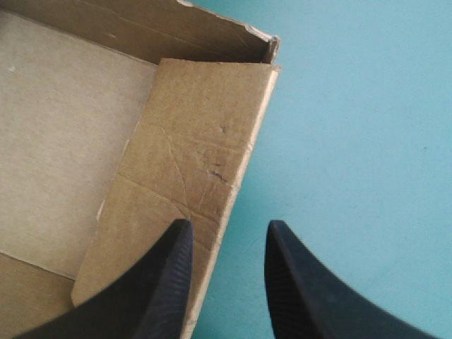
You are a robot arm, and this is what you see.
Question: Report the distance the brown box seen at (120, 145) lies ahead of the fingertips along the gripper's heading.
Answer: 0.147 metres

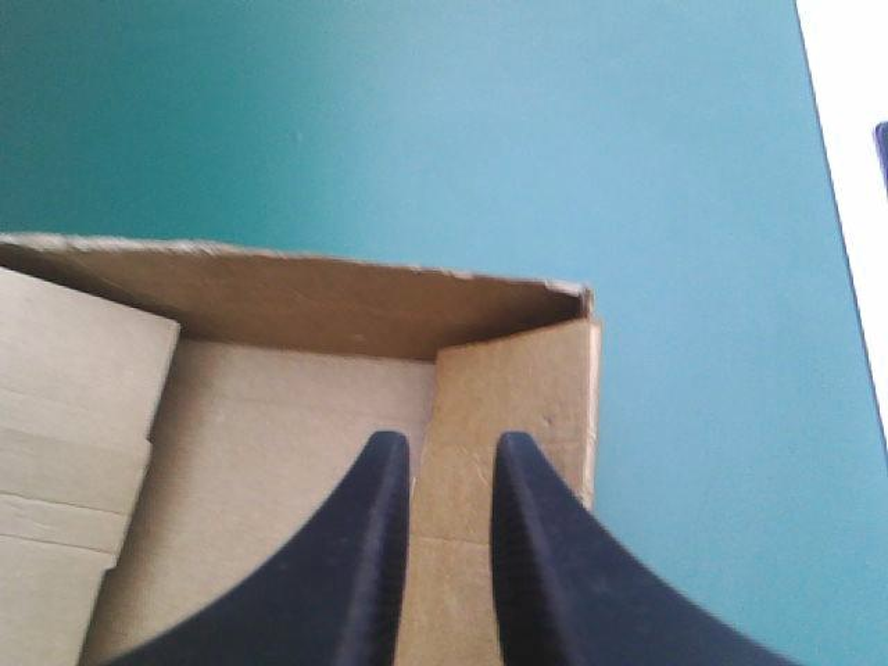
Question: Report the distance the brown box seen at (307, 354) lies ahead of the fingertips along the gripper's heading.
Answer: 0.252 metres

